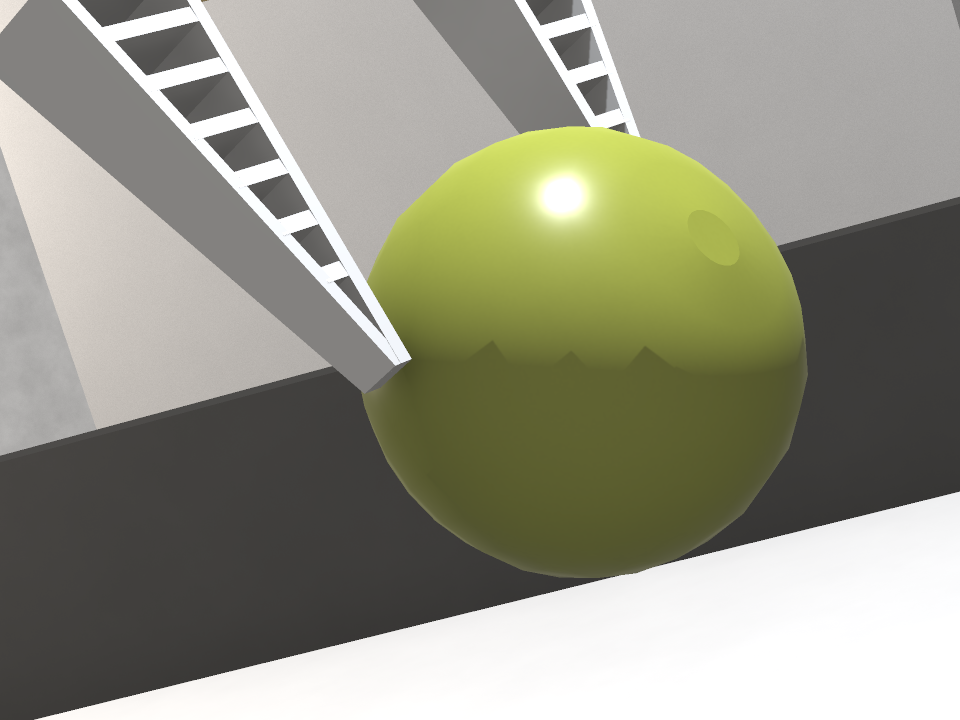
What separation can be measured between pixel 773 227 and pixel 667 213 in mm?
1131

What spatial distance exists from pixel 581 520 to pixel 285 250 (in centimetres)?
6.9

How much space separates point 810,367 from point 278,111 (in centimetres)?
32.4

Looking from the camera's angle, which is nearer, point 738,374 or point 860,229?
point 738,374

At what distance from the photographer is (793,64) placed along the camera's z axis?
1653mm

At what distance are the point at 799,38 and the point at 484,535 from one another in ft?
3.67

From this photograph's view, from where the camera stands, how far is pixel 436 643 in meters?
1.64

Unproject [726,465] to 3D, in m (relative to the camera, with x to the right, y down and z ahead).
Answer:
(0.043, 0.018, 0.552)

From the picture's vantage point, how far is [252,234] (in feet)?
1.78

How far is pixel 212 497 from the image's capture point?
1.69m

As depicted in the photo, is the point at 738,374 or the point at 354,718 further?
the point at 354,718

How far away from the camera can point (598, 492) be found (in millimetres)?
545

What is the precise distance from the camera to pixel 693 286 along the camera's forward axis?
0.55 metres

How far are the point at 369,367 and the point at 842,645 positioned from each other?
2.966 feet

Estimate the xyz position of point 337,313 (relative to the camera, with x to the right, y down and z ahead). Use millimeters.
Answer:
(-24, -8, 544)

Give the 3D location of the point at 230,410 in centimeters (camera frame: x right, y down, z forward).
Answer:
(-13.2, 2.7, 167.7)

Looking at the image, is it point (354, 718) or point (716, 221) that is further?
point (354, 718)

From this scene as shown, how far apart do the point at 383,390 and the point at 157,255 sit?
1.20 meters

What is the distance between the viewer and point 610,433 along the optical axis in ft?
1.77

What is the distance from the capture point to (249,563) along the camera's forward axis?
169.6 centimetres

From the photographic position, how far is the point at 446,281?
547 millimetres
